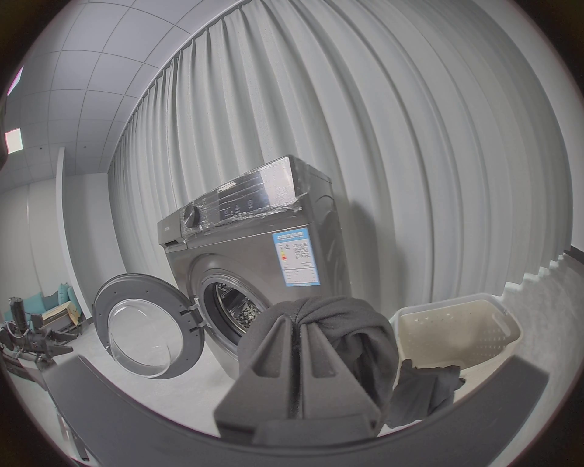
(1) Can you tell how far the spot at (243,234) is from the camera (mm)? Roughly is fine. Leave out the unit.
Solution: 325
(2) Straight-line distance, the spot at (260,223) to the spot at (162,207) (mm)? Roughly is fine. Leave out the unit.
Solution: 1575
(3) I need to know which is nearer the camera, the spot at (411,328) or the spot at (162,207).
Solution: spot at (411,328)
(4) Check which of the spot at (260,223) and the spot at (218,299) is farther from the camera.
Solution: spot at (218,299)
